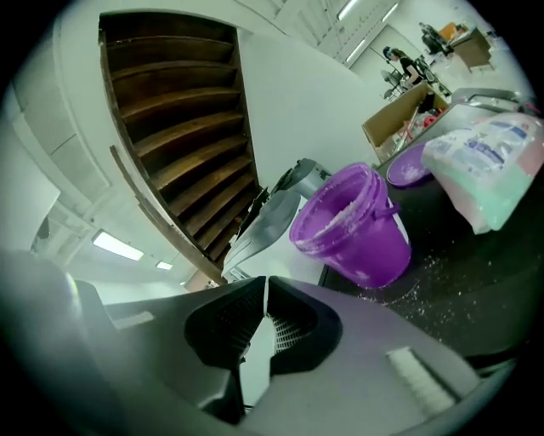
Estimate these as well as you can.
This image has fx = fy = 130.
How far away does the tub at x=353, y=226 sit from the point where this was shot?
around 5 in
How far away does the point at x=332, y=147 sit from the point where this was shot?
around 47 in
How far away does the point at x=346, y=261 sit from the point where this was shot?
around 6 in
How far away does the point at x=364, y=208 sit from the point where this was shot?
around 5 in
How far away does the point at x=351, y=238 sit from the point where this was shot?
around 5 in
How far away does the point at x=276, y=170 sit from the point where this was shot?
around 66 in
